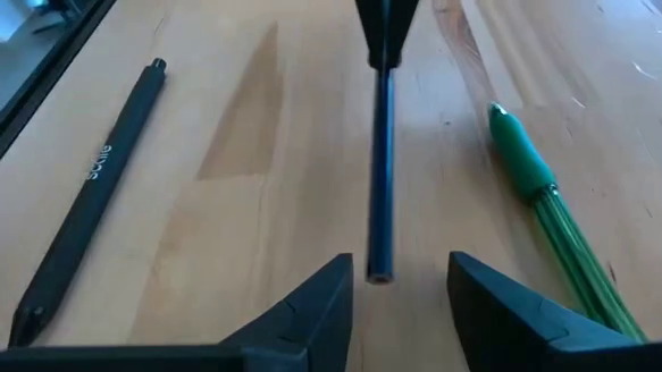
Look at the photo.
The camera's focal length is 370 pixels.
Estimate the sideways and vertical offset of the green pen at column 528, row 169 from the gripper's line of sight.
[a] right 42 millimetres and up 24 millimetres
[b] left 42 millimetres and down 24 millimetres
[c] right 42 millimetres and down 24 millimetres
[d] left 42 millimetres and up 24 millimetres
[a] right 42 millimetres and up 24 millimetres
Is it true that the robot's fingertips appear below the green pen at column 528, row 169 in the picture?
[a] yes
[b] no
[a] yes
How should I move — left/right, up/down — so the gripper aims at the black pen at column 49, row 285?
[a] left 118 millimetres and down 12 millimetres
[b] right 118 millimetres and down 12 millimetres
[a] left 118 millimetres and down 12 millimetres
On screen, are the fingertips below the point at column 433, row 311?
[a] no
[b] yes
[a] no
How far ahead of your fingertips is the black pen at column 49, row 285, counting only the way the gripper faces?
8 millimetres
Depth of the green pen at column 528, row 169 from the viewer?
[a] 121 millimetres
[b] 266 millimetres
[a] 121 millimetres
